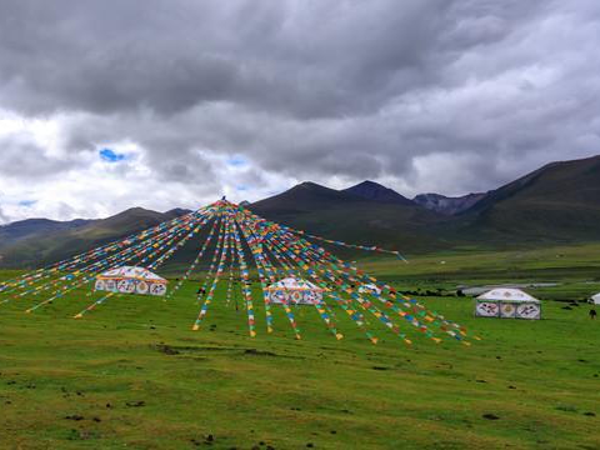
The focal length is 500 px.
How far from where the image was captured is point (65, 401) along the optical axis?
12.7 metres

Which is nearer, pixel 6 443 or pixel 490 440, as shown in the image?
pixel 6 443

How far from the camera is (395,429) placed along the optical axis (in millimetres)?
12464

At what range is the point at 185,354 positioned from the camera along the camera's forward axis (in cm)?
2157

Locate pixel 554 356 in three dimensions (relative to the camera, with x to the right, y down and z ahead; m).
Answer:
(15.66, 8.16, 31.80)

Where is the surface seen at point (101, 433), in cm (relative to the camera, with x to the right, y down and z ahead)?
(-428, 450, 1056)

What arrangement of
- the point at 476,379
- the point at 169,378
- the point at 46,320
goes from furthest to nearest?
1. the point at 46,320
2. the point at 476,379
3. the point at 169,378

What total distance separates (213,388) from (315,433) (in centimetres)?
490

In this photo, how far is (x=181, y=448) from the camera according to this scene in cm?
1002

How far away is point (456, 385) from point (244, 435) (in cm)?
1120

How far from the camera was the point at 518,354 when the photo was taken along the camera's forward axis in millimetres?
32588

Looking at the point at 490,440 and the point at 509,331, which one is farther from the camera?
the point at 509,331

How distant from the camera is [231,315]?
44.8m

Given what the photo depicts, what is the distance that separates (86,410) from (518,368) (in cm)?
2239

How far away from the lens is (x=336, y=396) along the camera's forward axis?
1518 centimetres

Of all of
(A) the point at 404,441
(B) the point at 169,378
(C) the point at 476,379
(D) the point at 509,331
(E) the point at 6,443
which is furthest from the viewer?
(D) the point at 509,331

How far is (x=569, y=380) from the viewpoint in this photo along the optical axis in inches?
928

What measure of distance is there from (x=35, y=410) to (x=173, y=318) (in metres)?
30.0

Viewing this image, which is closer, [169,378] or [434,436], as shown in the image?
[434,436]

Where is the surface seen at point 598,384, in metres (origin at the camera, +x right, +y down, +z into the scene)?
(13.10, 7.03, 22.80)

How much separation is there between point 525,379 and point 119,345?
18.5 meters

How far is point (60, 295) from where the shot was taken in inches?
1659

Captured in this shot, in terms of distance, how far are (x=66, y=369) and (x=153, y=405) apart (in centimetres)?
523
